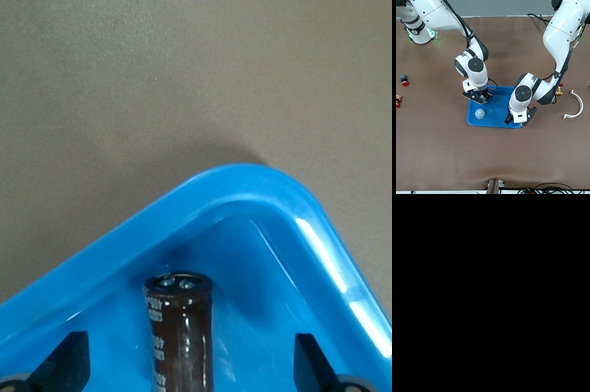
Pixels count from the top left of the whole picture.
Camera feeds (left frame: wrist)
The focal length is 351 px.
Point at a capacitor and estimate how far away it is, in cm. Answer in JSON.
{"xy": [179, 347], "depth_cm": 13.9}
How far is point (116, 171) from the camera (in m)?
0.157
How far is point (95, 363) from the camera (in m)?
0.170
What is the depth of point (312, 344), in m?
0.137
